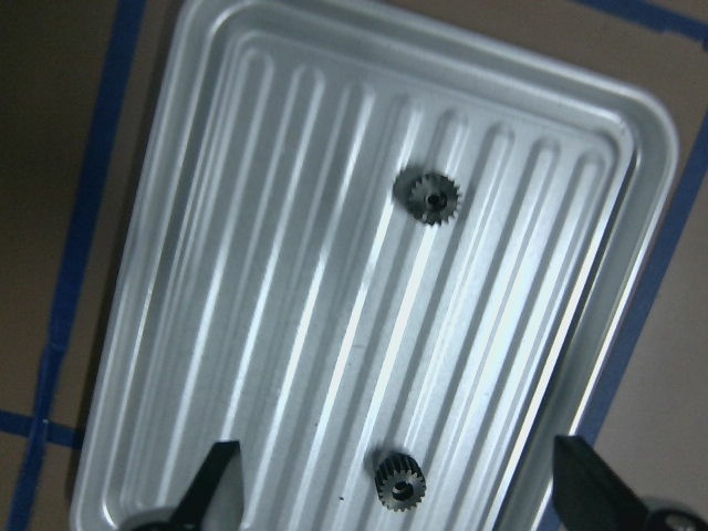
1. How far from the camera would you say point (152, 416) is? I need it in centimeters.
approx. 22.3 centimeters
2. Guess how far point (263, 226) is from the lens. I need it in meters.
approx. 0.210 meters
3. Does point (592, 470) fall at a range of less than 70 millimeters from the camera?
no
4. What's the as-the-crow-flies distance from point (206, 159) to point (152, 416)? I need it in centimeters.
approx. 11.3 centimeters
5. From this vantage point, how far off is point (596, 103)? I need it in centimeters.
approx. 21.0 centimeters
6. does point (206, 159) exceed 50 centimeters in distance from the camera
no
